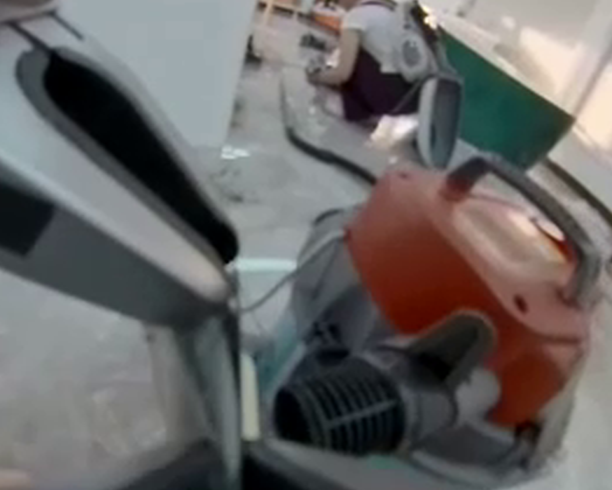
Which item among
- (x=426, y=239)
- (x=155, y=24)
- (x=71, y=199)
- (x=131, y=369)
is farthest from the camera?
(x=155, y=24)

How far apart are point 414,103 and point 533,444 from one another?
168.7 cm

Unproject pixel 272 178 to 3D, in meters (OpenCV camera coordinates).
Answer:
(-0.106, -0.217, 1.132)

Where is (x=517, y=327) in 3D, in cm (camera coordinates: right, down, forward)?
(11.9, 4.4, 18.6)

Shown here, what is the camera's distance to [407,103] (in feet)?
5.49

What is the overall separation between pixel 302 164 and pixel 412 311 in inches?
43.64

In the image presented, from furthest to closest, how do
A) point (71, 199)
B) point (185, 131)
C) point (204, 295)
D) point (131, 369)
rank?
point (185, 131) → point (131, 369) → point (204, 295) → point (71, 199)

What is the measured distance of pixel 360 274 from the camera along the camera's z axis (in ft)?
0.81

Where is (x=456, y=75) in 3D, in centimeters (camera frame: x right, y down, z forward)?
(72.4, -79.0, 157.3)

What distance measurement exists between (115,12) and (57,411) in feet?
3.15

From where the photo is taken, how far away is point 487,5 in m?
3.59

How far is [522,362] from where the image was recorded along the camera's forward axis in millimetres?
197

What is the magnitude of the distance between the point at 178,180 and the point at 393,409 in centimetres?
14.7

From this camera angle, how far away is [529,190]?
0.843 ft

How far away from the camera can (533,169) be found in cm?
272.3

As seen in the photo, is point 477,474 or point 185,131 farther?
point 185,131

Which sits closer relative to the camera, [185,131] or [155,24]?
[155,24]

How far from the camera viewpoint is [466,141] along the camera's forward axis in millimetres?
2430

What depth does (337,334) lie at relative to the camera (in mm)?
258

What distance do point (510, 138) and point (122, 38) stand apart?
7.381 ft

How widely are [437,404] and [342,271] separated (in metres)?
0.12

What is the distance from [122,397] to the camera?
1.547 feet

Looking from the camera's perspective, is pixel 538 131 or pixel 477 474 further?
pixel 538 131
